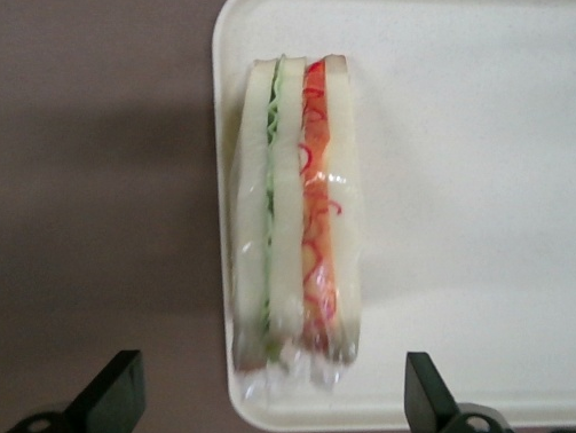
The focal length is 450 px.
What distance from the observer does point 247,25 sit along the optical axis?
21.8cm

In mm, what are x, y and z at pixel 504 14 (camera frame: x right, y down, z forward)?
(108, -101, 214)

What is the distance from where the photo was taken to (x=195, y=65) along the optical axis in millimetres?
226

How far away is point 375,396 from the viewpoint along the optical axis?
293 millimetres

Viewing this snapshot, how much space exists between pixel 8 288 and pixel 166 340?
0.316ft

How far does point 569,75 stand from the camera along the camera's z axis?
0.22 metres

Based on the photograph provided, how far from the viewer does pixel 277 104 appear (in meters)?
0.18

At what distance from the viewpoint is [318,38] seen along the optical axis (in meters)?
0.22

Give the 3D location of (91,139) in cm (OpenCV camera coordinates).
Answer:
(-10.4, -4.1, 23.9)

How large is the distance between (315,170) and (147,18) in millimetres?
121

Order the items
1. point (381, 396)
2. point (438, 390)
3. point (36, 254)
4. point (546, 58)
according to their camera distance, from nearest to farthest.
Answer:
1. point (438, 390)
2. point (546, 58)
3. point (36, 254)
4. point (381, 396)

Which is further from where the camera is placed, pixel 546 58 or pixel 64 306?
pixel 64 306

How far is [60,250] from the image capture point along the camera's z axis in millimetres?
261

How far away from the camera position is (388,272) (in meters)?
0.26

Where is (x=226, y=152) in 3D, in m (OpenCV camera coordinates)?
(-0.032, -0.033, 0.235)

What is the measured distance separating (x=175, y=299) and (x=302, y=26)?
0.557 feet

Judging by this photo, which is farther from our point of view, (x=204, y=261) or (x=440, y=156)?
(x=204, y=261)

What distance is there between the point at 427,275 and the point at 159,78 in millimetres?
186

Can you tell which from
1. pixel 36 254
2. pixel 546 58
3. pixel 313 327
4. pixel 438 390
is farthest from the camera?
pixel 36 254

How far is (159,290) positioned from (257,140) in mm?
130

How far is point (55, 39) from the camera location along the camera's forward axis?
22.3cm

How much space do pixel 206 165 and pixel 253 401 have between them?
0.510 feet

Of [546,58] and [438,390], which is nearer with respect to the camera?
[438,390]
